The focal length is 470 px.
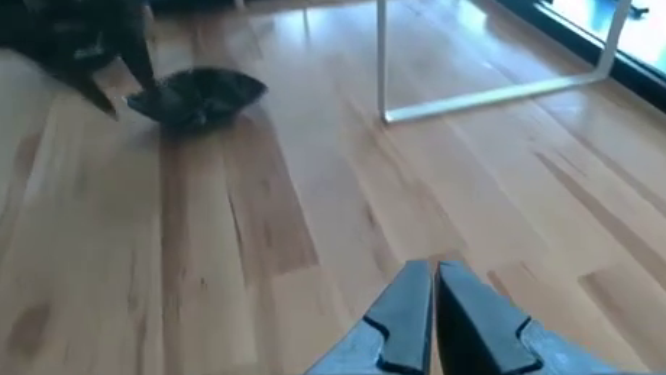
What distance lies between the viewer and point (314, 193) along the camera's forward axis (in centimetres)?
32.6

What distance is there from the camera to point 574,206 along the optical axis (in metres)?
0.30

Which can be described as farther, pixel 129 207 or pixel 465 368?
pixel 129 207

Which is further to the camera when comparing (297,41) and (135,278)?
(297,41)

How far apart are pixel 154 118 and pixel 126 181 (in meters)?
0.07

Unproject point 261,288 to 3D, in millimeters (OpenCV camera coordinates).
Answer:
(-39, 57, 268)

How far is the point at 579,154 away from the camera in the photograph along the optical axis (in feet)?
1.11

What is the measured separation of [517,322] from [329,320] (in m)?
0.19

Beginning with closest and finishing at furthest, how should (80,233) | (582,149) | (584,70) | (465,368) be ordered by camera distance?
(465,368) → (80,233) → (582,149) → (584,70)

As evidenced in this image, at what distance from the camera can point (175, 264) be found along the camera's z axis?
0.944ft

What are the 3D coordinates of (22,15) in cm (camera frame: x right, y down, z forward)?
(-17.1, -9.6, 28.4)

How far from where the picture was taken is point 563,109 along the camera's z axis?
387 mm

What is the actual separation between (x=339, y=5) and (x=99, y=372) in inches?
19.30

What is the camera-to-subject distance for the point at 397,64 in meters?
0.46

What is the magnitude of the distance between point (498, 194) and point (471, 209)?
25 millimetres

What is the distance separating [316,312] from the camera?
9.96 inches

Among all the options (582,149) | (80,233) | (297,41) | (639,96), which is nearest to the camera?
(80,233)

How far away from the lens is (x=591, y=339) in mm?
224

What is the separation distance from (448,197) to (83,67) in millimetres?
250

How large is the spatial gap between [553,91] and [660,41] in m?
2.52

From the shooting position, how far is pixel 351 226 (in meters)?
0.30

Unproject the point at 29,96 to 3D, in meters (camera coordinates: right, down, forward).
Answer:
(-0.268, -0.081, 0.454)

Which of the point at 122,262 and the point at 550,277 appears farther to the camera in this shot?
the point at 122,262
